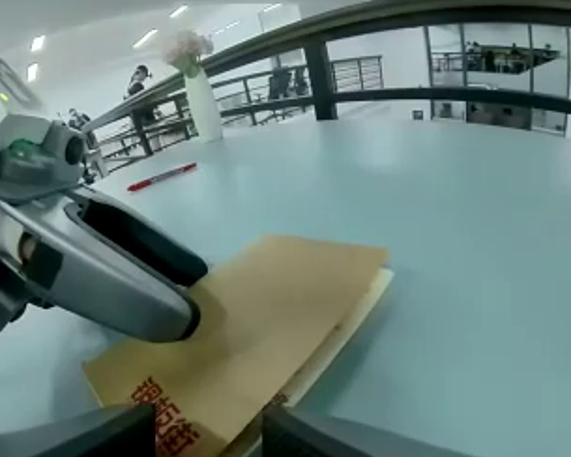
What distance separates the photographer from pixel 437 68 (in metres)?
7.204

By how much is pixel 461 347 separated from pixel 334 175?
0.910 ft

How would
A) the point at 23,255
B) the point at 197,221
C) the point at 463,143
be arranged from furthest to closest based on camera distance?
the point at 463,143, the point at 197,221, the point at 23,255

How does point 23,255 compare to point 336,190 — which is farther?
point 336,190

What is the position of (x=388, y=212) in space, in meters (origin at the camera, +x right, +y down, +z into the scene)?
(0.094, -0.015, 0.265)

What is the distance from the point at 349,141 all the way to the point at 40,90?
25.208 ft

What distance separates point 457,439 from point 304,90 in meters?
6.535

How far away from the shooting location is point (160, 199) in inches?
16.61

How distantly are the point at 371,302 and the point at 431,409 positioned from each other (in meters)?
0.068

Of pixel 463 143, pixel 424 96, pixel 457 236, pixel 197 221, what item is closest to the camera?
pixel 457 236

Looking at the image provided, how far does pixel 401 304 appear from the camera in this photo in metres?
0.162

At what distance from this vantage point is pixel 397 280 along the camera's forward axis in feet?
0.595

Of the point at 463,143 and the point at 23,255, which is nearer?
the point at 23,255

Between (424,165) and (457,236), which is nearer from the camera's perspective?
(457,236)

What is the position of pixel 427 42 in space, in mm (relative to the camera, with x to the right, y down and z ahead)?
(3829, -4794, 6796)

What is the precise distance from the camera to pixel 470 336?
0.441ft

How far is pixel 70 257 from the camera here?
91mm

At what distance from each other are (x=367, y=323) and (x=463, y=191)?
0.680 feet

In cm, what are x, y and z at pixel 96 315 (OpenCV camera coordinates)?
(-7.8, 3.6, 9.7)

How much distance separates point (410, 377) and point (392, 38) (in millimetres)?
9061

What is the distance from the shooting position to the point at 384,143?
0.486m

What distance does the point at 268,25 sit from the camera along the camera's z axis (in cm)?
565.6

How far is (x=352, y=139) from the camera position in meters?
0.534
